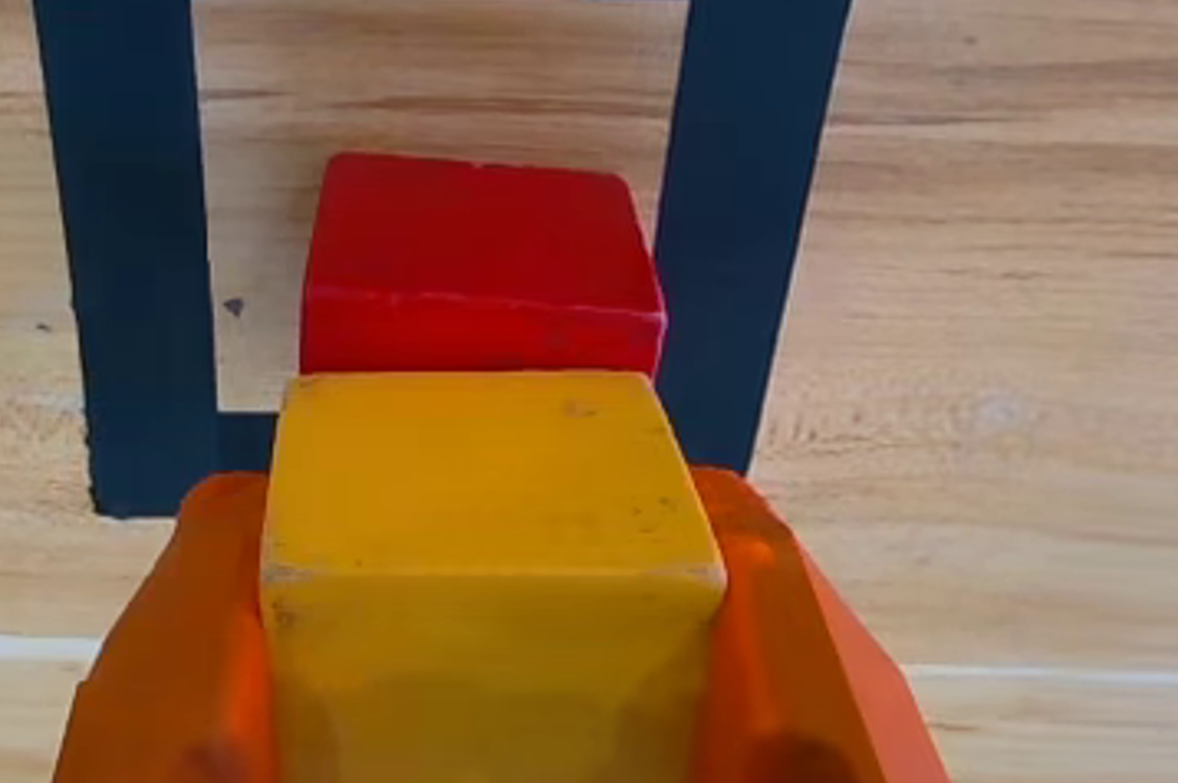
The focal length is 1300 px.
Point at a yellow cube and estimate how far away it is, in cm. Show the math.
Location: (495, 574)
Endpoints: (264, 603), (718, 603)
Span in the image = 718 - 264 = 454 px
Actual span ~ 4.1 cm
Depth = focal length * actual span / span in the image = 1300 * 4.1 / 454 = 11.7 cm
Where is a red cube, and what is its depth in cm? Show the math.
Location: (452, 268)
Endpoints: (310, 263), (649, 263)
Span in the image = 649 - 310 = 339 px
Actual span ~ 3.8 cm
Depth = focal length * actual span / span in the image = 1300 * 3.8 / 339 = 14.6 cm
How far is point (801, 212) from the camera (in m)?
0.18
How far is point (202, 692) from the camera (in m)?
0.11
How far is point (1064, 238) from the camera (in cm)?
17.7
